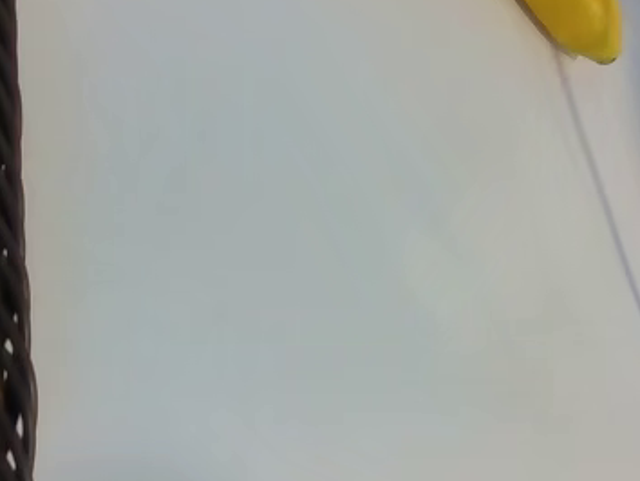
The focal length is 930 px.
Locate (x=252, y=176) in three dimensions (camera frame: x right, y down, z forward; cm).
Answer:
(-2.3, -2.1, 31.2)

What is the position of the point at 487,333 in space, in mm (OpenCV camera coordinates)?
(69, 39, 391)

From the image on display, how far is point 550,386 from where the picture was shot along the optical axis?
418 mm

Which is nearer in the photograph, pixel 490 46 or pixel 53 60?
pixel 53 60

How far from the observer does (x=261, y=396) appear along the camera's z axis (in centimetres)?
30.3

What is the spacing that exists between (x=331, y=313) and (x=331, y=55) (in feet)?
0.312

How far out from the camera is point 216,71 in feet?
1.008

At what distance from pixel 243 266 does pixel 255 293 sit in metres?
0.010

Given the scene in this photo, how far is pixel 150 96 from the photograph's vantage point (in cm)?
28.8

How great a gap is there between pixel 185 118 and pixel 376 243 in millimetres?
92

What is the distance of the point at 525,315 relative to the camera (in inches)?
16.18

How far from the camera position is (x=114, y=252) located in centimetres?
27.2

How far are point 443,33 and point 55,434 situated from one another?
0.766ft

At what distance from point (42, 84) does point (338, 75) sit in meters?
0.121

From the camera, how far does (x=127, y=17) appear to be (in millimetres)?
286

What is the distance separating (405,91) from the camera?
0.373 metres

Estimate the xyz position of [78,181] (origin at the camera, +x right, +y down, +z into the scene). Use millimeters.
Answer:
(-69, -17, 267)

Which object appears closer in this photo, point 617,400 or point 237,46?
point 237,46

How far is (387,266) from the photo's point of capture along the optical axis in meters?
0.353

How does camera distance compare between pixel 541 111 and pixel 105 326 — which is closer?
pixel 105 326

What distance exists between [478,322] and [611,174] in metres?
0.138
